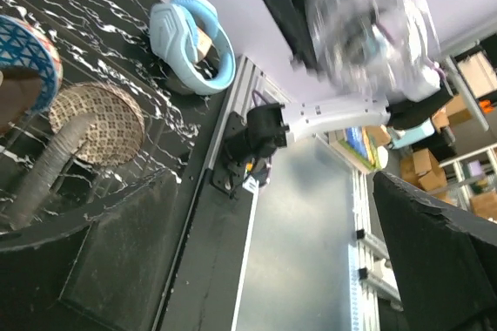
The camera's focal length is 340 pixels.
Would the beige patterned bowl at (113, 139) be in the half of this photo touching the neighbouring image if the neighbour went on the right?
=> No.
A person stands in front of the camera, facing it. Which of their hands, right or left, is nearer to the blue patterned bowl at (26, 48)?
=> Right.
